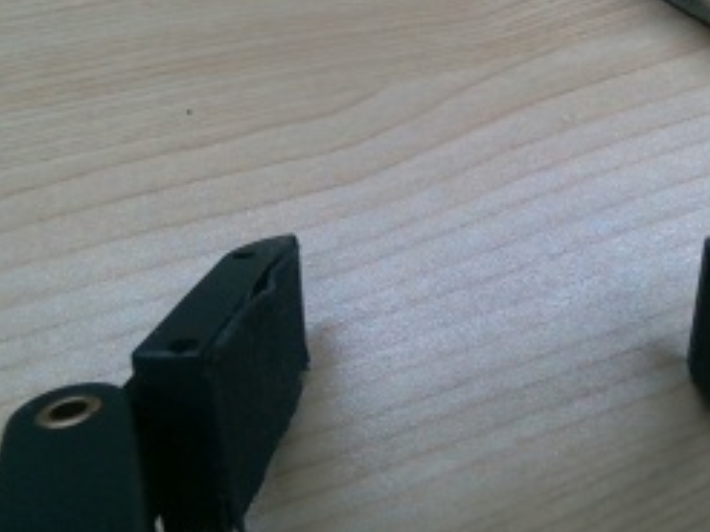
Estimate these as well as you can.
(1) Distance from the surface at (119, 122) to the surface at (309, 280)? (in millimeters)
Solution: About 59mm, straight-line.
(2) Next, the distance between the surface at (340, 225) and the surface at (231, 389). (in millimeters)
Solution: Approximately 57mm.
(3) i need the depth for the surface at (309, 280)
(in millimeters)
Solution: Roughly 117mm.
(4) Work out how far the surface at (268, 73) is from the camera's viewpoint. (in millimeters)
Solution: The camera is 143mm from the surface at (268, 73).
(5) Compare the depth of the surface at (231, 389) and the surface at (119, 122); which is closer to the camera?
Solution: The surface at (231, 389) is the nearer one.
